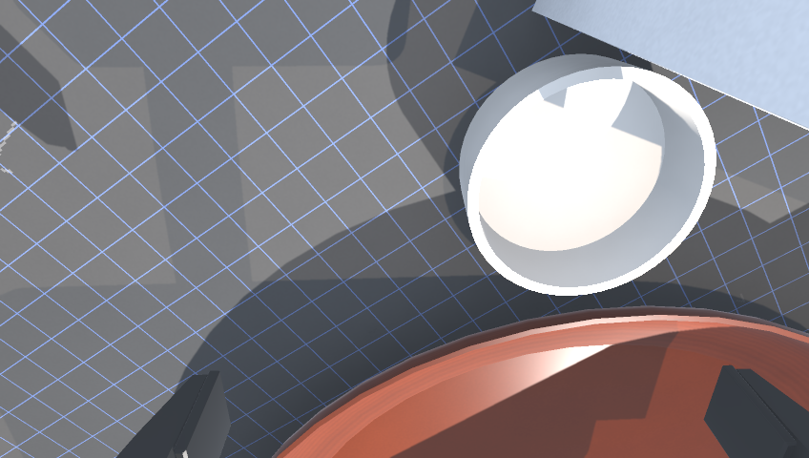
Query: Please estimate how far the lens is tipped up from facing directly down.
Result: roughly 29 degrees
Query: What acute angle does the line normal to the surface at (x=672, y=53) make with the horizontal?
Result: roughly 0 degrees
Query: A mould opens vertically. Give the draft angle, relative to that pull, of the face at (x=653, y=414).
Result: roughly 90 degrees
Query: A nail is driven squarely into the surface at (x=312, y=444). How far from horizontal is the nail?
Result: roughly 67 degrees
